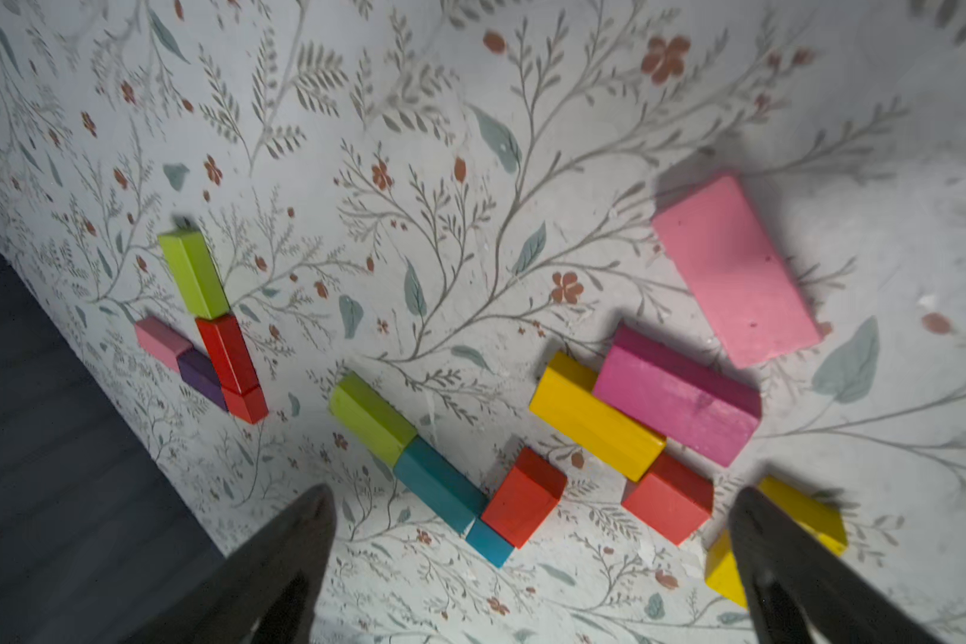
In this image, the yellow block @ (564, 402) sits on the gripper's right.
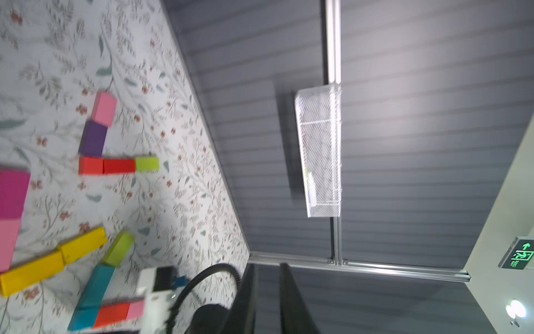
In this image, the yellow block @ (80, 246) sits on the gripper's left.
